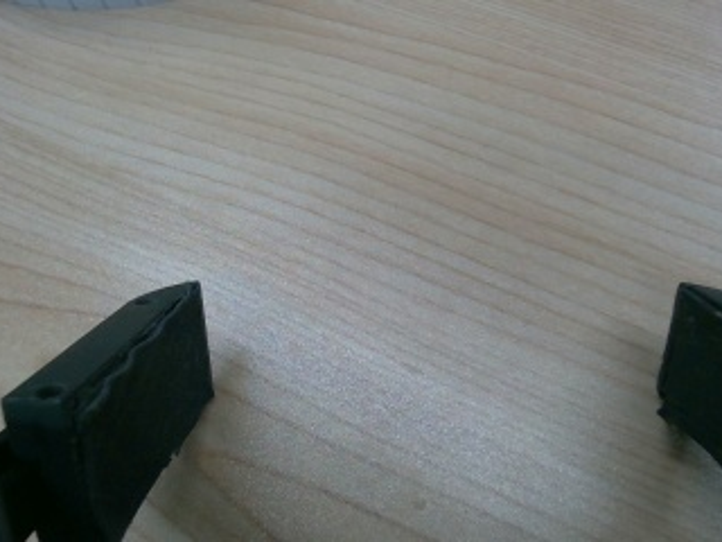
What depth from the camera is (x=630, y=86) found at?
0.427 ft

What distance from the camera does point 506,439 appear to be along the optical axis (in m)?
0.091

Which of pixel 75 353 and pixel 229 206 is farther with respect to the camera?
pixel 229 206

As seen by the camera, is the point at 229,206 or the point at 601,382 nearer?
the point at 601,382

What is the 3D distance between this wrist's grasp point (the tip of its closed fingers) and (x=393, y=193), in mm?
27

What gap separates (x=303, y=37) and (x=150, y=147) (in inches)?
2.18

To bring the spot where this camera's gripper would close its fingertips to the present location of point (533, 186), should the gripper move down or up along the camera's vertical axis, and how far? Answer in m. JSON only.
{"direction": "up", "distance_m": 0.027}

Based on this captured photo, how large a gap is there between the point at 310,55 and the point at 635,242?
101mm

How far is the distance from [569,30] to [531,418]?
0.378ft

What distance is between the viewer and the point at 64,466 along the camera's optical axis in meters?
0.055

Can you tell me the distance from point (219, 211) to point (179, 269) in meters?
0.017

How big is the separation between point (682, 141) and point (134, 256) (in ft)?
0.451

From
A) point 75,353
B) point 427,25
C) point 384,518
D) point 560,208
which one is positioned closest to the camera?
point 75,353

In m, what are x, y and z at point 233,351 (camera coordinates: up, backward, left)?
(-0.016, -0.102, 0.026)

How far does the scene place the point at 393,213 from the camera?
11.6 cm

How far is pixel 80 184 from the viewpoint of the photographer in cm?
12.5

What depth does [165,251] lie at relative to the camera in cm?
11.4

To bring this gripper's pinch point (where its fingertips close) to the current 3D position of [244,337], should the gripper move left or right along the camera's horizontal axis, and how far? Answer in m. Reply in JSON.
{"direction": "left", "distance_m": 0.039}

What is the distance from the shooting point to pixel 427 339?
10.1 cm

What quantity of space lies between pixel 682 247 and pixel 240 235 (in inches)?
3.99

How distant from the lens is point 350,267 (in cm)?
11.0

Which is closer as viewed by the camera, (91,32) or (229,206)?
(229,206)

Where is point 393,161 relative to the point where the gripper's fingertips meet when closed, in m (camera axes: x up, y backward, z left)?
(0.034, -0.011, 0.007)

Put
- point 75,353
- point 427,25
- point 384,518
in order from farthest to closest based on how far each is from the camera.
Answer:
1. point 427,25
2. point 384,518
3. point 75,353

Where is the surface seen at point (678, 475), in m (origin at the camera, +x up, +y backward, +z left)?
(-0.038, -0.086, -0.058)

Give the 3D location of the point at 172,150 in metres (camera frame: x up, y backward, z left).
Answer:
(0.031, -0.128, 0.048)

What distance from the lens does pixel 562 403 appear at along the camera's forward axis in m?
0.093
